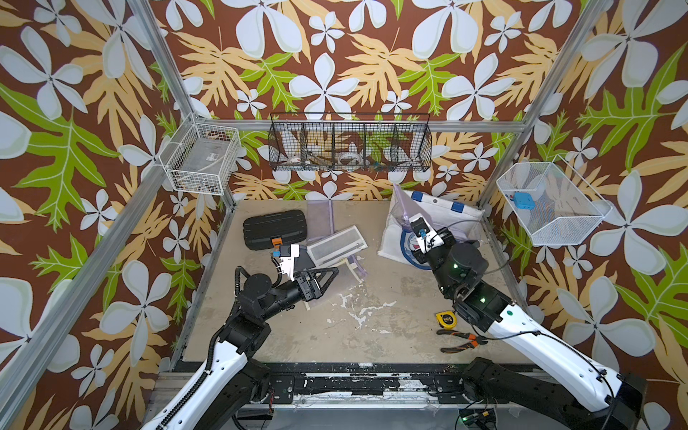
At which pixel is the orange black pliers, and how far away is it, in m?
(473, 340), 0.842 m
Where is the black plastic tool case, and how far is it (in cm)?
(277, 229), 107.1 cm
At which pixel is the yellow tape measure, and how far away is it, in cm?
(444, 321), 85.4 cm
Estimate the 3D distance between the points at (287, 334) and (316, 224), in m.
0.469
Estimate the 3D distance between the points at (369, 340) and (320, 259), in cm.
33.6
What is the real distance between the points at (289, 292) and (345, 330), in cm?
34.4
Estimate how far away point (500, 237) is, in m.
1.153
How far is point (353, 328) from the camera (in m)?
0.871
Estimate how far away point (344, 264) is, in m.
1.004
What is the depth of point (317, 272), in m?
0.605
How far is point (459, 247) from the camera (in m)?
0.515
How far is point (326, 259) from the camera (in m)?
1.008
